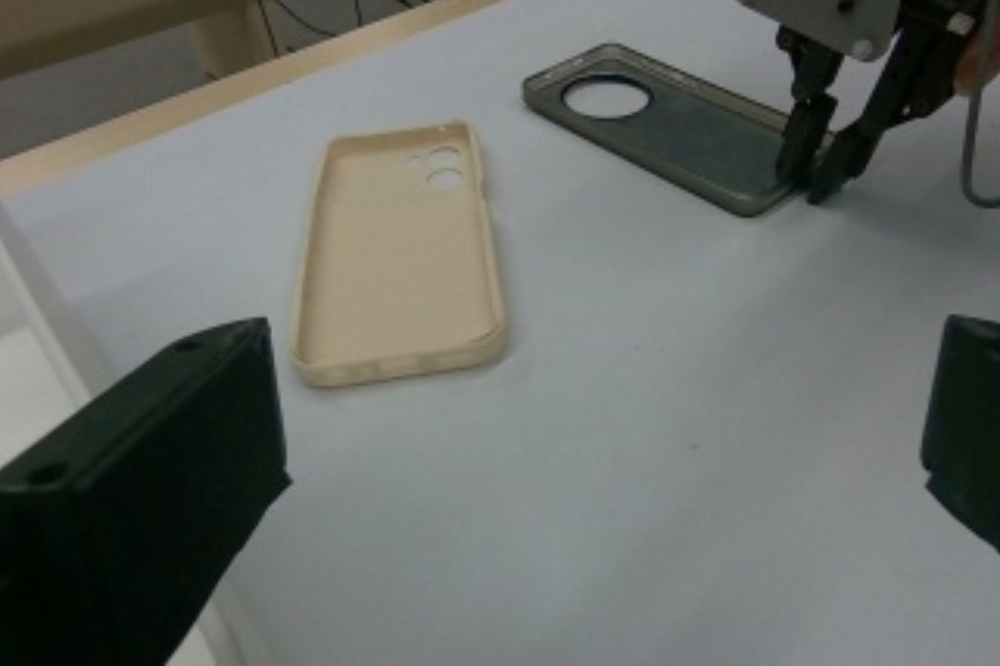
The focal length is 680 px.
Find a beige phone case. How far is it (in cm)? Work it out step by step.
Pixel: (400, 315)
Endpoints: (304, 266), (489, 240)
Size in the image = √((489 - 304)² + (266 - 240)²) = 187 px
Physical size ≈ 8.1 cm
Distance from the camera = focal length × physical size / size in the image = 680 × 8.1 / 187 = 29.5 cm
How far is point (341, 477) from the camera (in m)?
0.218
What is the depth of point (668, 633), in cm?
17.8
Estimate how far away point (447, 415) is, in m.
0.235
